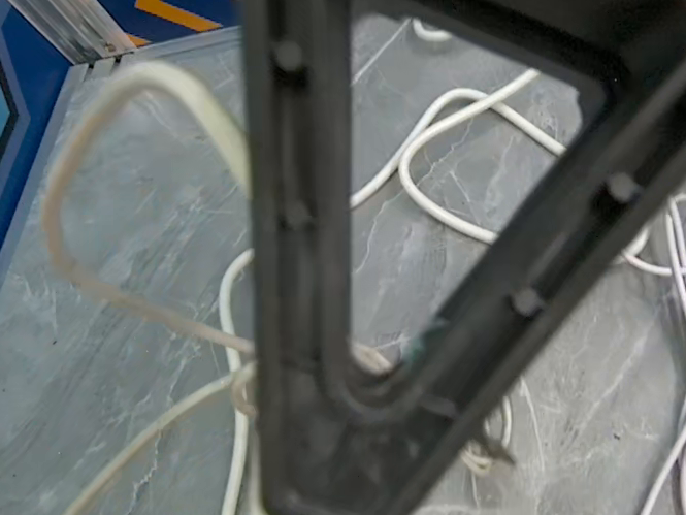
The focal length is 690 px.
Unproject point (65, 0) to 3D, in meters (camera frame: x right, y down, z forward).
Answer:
(-0.249, -0.228, 0.707)

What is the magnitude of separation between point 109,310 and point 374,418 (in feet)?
1.63

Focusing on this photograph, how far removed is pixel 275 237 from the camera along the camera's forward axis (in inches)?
2.96

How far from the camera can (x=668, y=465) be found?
0.33 metres

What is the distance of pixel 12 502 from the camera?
50.2 cm

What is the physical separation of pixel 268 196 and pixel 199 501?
0.40 metres

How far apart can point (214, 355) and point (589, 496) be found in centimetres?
25.7

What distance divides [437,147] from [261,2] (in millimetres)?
433

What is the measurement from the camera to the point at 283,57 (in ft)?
0.23

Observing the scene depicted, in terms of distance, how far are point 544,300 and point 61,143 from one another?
0.66 metres

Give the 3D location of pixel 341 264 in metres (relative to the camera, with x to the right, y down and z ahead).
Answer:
(0.001, 0.001, 0.079)

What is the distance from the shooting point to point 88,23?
0.73 metres

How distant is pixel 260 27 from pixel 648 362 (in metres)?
0.35

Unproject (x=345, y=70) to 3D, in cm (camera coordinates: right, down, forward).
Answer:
(0.1, -1.9, 7.5)

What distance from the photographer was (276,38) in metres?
0.07

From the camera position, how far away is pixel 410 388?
0.08 meters

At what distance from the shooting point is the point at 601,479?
0.35 meters

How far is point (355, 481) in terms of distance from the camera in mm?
80
